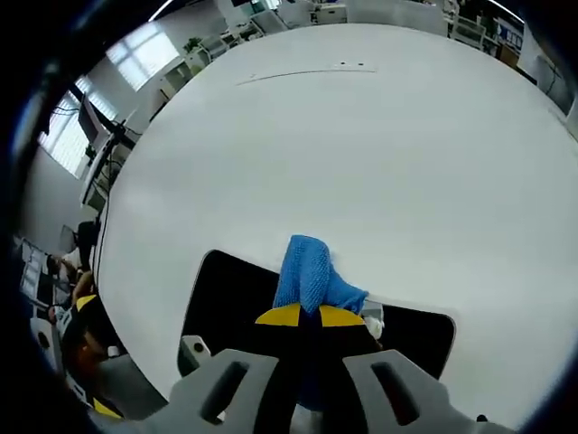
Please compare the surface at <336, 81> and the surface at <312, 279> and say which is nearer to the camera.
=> The surface at <312, 279>.
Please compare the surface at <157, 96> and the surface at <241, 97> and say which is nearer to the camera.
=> The surface at <241, 97>.
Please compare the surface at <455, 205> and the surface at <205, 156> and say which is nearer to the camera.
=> The surface at <455, 205>.
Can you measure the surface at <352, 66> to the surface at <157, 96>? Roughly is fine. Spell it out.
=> Four hundred four centimetres.
